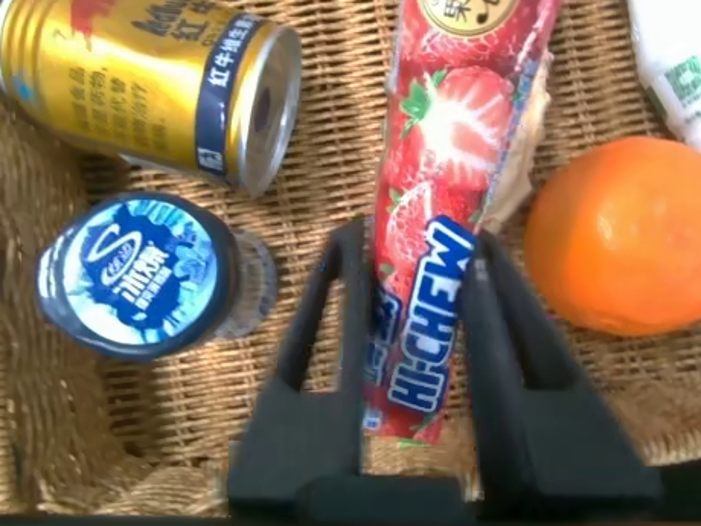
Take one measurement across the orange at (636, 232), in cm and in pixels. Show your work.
Physical span ≈ 6.8 cm
Endpoints: (636, 137), (636, 336)
Span in pixels = 336 - 137 = 199 px
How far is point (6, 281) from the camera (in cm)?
16.5
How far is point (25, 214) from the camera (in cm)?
17.8
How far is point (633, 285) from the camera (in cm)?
15.8
